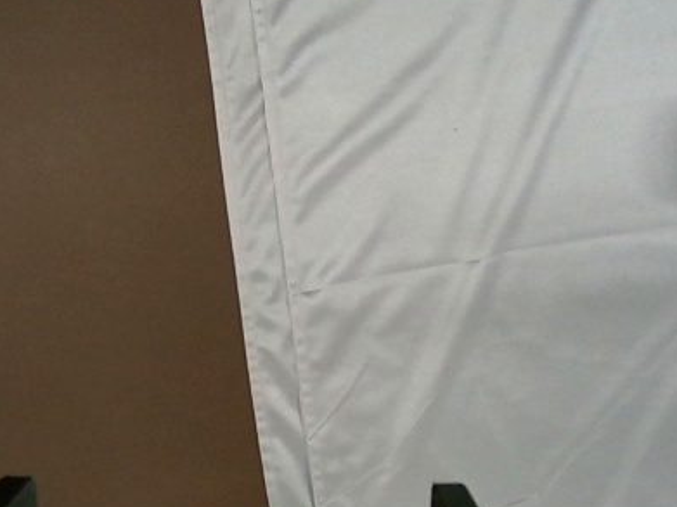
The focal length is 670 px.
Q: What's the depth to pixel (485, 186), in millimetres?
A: 595 mm.
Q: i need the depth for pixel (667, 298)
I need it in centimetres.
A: 62.3 cm.
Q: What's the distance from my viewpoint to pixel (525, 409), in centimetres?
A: 62.5 cm.
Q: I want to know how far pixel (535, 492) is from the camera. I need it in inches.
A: 25.0 in.
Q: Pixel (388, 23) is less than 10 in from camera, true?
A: No.
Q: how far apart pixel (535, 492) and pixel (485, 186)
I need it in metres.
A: 0.288 m.
